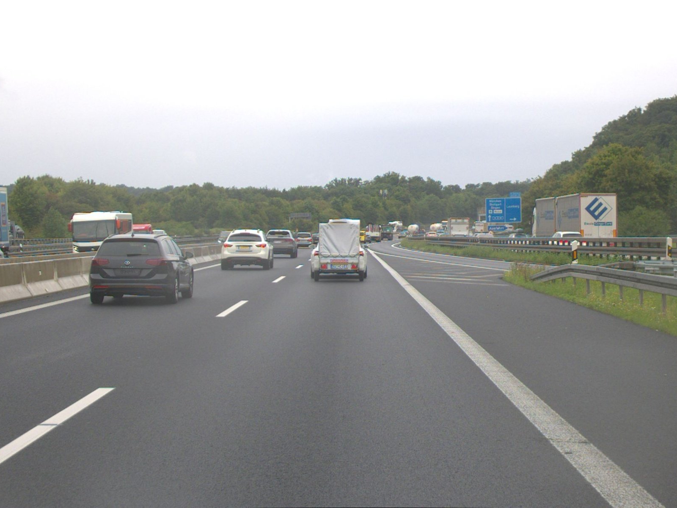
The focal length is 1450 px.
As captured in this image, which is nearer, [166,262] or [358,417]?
[358,417]

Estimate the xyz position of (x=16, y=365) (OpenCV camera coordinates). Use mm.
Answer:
(-3626, 1244, 16379)

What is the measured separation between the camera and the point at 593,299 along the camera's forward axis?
102 feet

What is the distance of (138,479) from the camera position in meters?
9.00

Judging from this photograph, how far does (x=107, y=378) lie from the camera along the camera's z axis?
605 inches

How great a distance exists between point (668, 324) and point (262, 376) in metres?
10.2

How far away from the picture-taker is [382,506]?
26.2 ft

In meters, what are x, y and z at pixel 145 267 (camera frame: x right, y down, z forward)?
(-3.82, 0.26, 28.74)

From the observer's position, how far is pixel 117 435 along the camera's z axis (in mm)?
10885

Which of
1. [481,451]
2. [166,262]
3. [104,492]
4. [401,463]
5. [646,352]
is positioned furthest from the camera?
[166,262]

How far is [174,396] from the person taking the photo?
44.1 feet

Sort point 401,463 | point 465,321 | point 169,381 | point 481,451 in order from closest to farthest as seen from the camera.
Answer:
point 401,463 < point 481,451 < point 169,381 < point 465,321

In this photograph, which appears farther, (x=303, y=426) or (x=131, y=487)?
(x=303, y=426)

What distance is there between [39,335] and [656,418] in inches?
453

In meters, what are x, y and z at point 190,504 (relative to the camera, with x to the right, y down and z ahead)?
(-0.83, 1.39, 8.14)

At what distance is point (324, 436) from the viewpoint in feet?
35.6

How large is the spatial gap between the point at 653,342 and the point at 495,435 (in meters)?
9.83

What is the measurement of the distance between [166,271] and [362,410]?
16.9 metres

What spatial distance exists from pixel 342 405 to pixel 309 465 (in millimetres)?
3266

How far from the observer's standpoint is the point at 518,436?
35.9 feet

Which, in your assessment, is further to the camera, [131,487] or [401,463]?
[401,463]

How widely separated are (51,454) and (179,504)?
211 centimetres

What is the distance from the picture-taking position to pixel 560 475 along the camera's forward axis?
921 centimetres
